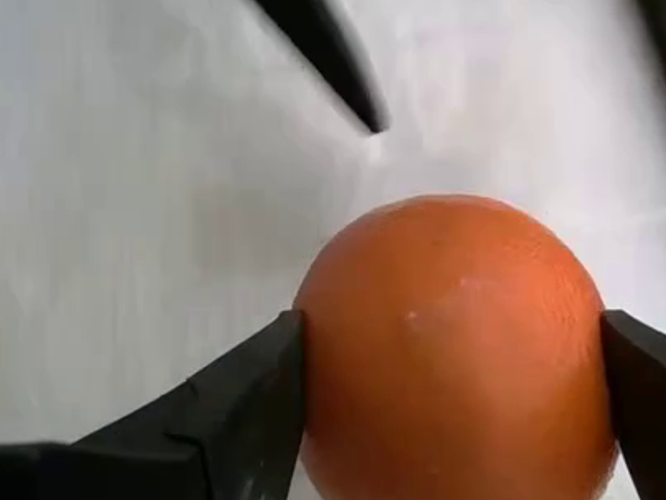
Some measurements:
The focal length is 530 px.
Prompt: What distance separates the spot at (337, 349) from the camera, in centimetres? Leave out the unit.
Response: 9.5

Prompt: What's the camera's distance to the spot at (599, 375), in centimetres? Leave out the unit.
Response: 8.9

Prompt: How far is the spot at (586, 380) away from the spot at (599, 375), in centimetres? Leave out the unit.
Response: 0.5

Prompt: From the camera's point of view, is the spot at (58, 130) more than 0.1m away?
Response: yes

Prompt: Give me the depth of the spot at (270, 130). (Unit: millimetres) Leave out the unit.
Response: 211

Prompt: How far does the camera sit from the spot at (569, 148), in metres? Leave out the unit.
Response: 0.206

